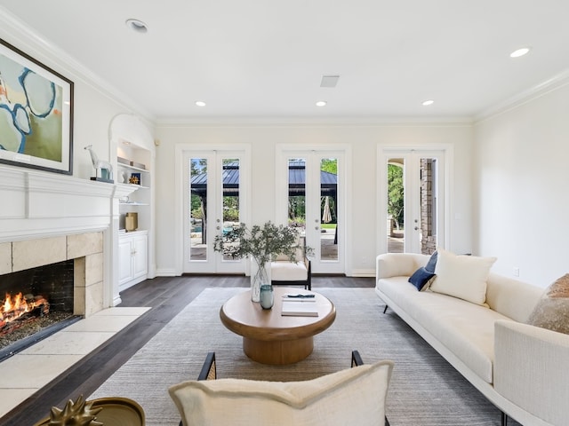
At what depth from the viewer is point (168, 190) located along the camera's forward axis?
16.4ft

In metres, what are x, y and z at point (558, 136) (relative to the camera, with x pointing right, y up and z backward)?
(3.44, 0.96, -3.38)

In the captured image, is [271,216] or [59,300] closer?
[59,300]

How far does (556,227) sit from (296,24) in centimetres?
394

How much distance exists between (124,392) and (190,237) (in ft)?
11.4

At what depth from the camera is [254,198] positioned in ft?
16.2

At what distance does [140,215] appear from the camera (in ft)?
15.8

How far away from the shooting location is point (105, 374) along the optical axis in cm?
206

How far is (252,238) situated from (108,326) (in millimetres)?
1953

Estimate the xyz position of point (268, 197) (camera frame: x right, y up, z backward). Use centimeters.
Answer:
(-29, 29, -494)

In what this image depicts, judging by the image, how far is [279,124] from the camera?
16.3 ft

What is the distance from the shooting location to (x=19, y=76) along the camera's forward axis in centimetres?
243

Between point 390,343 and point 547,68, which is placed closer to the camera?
point 390,343

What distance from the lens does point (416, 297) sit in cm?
250

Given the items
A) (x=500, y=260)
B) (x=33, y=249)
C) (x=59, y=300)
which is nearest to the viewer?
(x=33, y=249)

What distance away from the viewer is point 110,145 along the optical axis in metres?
3.68

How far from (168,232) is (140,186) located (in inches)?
41.3

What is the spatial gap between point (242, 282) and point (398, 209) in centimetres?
317

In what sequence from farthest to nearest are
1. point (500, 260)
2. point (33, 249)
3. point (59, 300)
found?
point (500, 260) > point (59, 300) > point (33, 249)

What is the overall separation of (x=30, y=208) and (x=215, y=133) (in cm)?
313

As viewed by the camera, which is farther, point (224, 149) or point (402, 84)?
point (224, 149)

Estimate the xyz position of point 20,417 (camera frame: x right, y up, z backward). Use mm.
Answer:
(-1599, -1243, -1633)

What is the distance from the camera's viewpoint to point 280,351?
83.2 inches
